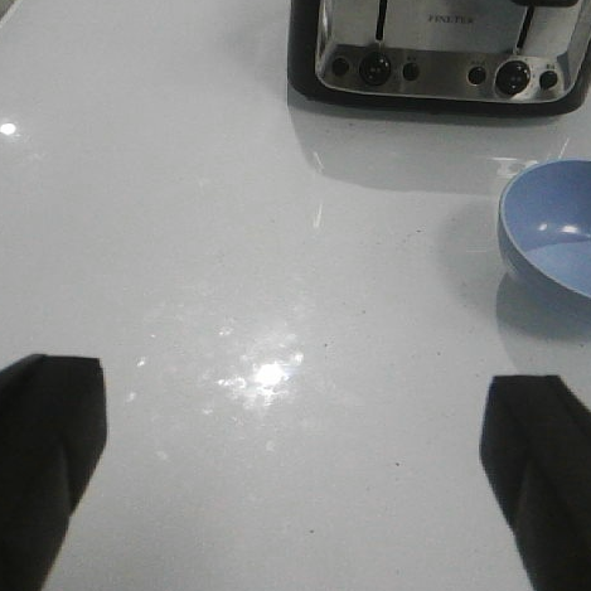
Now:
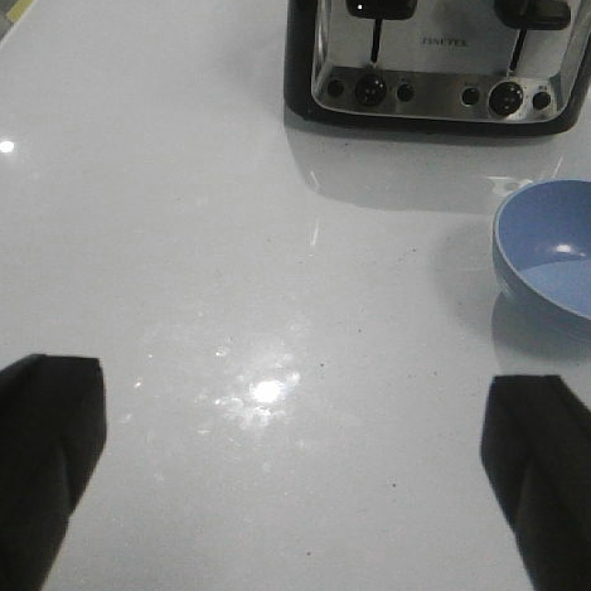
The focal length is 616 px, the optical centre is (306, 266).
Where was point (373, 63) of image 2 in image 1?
[378, 41]
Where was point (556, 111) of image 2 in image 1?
[563, 91]
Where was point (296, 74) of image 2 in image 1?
[300, 53]
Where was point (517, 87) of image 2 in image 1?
[524, 66]
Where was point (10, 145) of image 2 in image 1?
[11, 125]
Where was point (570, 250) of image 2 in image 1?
[576, 231]
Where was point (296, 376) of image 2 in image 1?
[300, 356]
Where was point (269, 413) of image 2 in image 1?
[272, 393]
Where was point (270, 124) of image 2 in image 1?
[273, 103]
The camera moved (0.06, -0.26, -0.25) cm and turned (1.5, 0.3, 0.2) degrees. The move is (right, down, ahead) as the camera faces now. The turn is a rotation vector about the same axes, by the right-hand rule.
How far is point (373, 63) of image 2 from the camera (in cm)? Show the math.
In image 1: (378, 41)
Lens distortion: small
With the camera's turn undone = (378, 41) rotated by (-1.5, -0.3, -0.2) degrees = (373, 59)
Shift in y = 59 - 63 = -4 px, too small to triangulate
Estimated depth: about 52.5 cm
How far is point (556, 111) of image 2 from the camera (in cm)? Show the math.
In image 1: (563, 91)
Lens distortion: small
With the camera's turn undone = (563, 91) rotated by (-1.5, -0.3, -0.2) degrees = (557, 108)
Shift in y = 108 - 111 = -3 px, too small to triangulate
Estimated depth: about 53.8 cm
